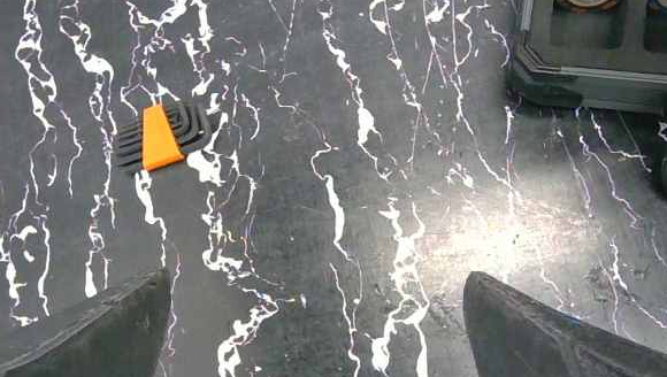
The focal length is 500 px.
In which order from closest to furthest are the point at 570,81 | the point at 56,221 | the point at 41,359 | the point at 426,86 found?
the point at 41,359 < the point at 570,81 < the point at 426,86 < the point at 56,221

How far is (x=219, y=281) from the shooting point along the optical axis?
0.356m

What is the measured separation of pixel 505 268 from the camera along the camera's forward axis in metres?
0.324

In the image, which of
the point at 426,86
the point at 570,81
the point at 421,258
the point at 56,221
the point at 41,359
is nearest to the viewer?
the point at 41,359

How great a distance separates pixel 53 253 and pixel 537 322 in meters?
0.391

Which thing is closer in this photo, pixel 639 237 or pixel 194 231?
pixel 639 237

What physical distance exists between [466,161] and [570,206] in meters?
0.073

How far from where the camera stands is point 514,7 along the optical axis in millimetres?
373

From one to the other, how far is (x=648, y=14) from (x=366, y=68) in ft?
0.603

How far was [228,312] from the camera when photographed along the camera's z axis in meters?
0.349

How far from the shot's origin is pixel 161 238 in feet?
1.224

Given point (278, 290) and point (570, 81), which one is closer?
point (570, 81)

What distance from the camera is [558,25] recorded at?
33.2 cm

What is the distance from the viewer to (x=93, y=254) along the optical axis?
0.379 meters

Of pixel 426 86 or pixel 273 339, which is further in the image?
pixel 426 86

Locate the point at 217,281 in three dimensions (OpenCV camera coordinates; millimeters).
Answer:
(-84, 68, 356)

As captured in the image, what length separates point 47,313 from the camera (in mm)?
374

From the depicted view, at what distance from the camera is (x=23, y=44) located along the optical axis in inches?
17.66

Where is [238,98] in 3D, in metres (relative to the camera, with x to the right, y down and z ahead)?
(-0.075, -0.070, 0.394)

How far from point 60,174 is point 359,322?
273mm

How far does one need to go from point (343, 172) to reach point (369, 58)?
0.092 m

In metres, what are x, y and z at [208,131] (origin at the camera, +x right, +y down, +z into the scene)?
(-0.096, -0.043, 0.383)

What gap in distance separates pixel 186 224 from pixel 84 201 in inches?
3.68
